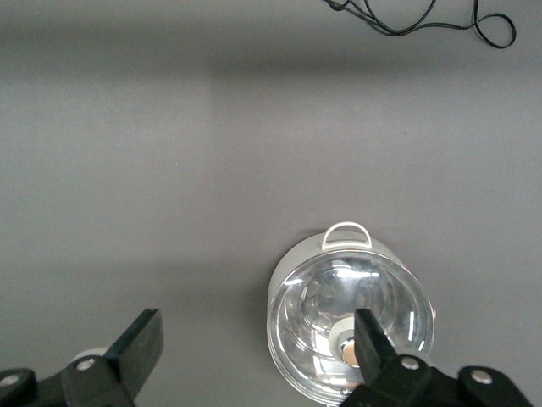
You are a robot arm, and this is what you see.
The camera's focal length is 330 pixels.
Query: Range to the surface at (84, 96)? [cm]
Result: approx. 57 centimetres
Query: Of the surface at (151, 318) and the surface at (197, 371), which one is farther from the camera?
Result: the surface at (197, 371)
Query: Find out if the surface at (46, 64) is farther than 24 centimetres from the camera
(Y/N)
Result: Y
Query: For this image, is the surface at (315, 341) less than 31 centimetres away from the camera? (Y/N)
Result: N
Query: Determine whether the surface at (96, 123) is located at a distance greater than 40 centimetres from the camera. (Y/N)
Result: Y
